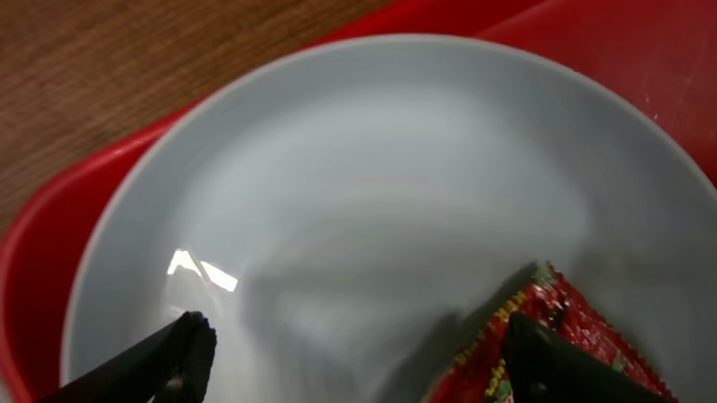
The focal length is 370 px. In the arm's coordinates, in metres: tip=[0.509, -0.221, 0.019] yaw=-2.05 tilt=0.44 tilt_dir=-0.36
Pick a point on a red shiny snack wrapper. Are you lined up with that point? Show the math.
Red shiny snack wrapper: pixel (474, 382)
Spot straight below the gripper: (359, 309)
Offset right in the image ≈ 0.035 m
Offset up in the image ≈ -0.019 m
Image right, in the arm's axes = (cos(yaw), sin(yaw)) = (cos(-2.05), sin(-2.05)) = (-0.461, -0.887)
Image up, in the arm's axes = (-sin(yaw), cos(yaw)) = (0.887, -0.461)
Move = offset right * image right + offset up * image up = 0.035 * (-0.461, -0.887) + (-0.019) * (0.887, -0.461) = (-0.033, -0.022) m
New position = tip + move = (0.509, -0.221) + (-0.033, -0.022) = (0.476, -0.243) m
Distance to move = sqrt((-0.033)^2 + (-0.022)^2) = 0.040 m
Lined up (within 0.02 m)? 0.040 >= 0.02, so no
